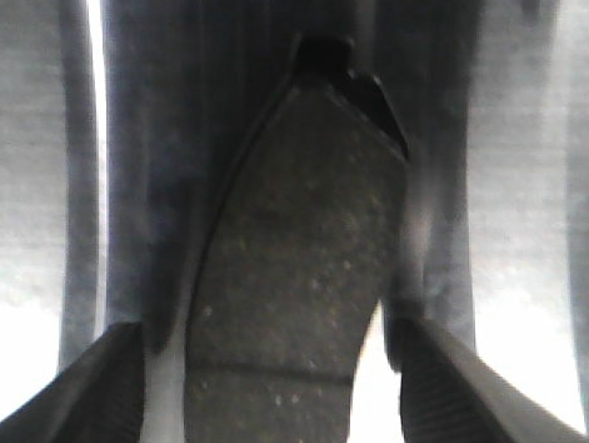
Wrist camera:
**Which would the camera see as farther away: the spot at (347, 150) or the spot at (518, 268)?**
the spot at (518, 268)

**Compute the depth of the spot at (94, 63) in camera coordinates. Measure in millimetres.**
121 millimeters

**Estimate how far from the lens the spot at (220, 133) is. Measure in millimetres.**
125 millimeters

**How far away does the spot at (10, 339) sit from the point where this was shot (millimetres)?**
143 millimeters

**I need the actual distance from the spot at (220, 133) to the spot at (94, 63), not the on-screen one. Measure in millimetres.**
28 millimeters

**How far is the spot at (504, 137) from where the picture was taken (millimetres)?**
123 millimeters

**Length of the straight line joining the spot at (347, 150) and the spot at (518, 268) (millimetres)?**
54 millimeters

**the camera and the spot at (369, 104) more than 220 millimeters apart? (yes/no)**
no

